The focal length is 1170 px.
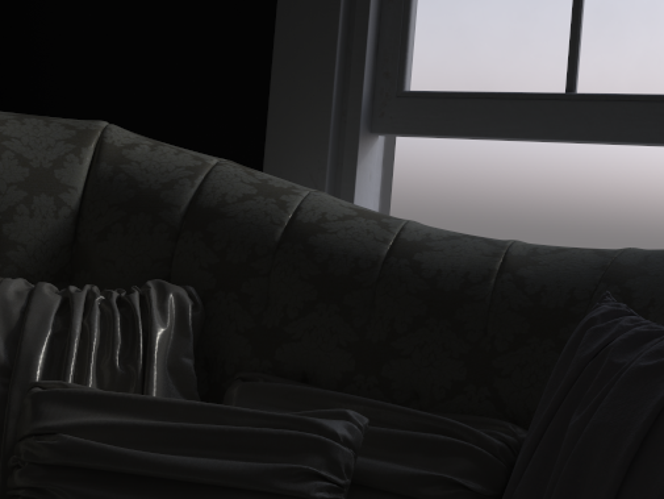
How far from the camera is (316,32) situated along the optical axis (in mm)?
2731

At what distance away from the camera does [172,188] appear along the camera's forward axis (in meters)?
2.25

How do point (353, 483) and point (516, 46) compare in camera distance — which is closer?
point (353, 483)

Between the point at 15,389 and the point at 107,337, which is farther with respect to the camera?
the point at 107,337

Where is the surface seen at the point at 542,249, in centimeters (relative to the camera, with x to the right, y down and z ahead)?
(36, 0, 205)

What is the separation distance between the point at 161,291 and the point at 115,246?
0.61 ft

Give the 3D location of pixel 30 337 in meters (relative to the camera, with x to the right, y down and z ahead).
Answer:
(-0.50, 0.15, 1.93)

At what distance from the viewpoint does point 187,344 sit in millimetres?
2039

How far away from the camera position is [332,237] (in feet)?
7.02

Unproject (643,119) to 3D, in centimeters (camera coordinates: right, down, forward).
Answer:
(64, -27, 243)

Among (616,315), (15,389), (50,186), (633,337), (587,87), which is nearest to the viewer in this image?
(633,337)

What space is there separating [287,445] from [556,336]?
0.49 m

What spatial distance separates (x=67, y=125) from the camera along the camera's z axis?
7.66 ft

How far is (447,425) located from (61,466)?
58 cm

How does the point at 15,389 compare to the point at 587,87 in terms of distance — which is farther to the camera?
the point at 587,87

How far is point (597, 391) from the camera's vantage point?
157 centimetres

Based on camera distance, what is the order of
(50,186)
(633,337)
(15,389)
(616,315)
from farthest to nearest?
(50,186), (15,389), (616,315), (633,337)

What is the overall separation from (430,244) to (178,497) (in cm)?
72

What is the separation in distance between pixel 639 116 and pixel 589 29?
23 centimetres

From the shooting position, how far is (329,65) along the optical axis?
2710 mm

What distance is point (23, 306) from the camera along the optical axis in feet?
6.53

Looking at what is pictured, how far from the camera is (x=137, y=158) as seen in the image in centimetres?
231

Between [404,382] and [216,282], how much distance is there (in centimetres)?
41
